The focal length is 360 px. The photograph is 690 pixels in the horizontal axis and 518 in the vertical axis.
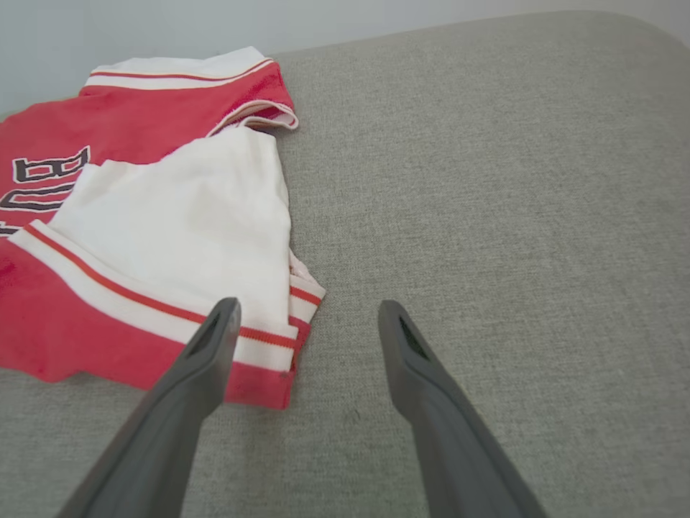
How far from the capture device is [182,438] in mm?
67

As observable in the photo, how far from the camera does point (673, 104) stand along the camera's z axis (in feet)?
0.722

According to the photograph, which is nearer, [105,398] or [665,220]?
[105,398]

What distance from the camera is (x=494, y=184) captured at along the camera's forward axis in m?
0.187

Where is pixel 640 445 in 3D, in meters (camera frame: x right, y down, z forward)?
(0.100, 0.063, 0.124)

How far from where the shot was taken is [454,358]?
0.141 meters

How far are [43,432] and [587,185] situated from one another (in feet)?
0.893

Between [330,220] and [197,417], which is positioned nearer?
[197,417]

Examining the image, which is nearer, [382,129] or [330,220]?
[330,220]

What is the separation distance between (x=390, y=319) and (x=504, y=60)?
240 millimetres

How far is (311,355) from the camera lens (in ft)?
0.467

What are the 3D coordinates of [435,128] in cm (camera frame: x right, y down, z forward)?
(5.2, -7.7, 21.4)

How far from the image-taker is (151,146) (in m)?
0.213

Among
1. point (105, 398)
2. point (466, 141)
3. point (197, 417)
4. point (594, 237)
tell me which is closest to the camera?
point (197, 417)

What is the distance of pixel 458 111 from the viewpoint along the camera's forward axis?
0.729 ft

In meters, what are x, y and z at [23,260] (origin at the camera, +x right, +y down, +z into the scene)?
(-0.152, 0.001, 0.151)

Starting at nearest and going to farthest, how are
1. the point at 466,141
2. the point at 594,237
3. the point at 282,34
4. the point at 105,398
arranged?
the point at 105,398 < the point at 594,237 < the point at 466,141 < the point at 282,34

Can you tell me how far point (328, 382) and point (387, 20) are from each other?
539 mm

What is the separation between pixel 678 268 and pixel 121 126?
314 mm

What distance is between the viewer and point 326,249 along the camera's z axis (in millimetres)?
169

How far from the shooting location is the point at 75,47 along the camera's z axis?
0.482 metres

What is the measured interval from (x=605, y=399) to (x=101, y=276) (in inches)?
7.89

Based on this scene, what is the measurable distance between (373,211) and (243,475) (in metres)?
0.126
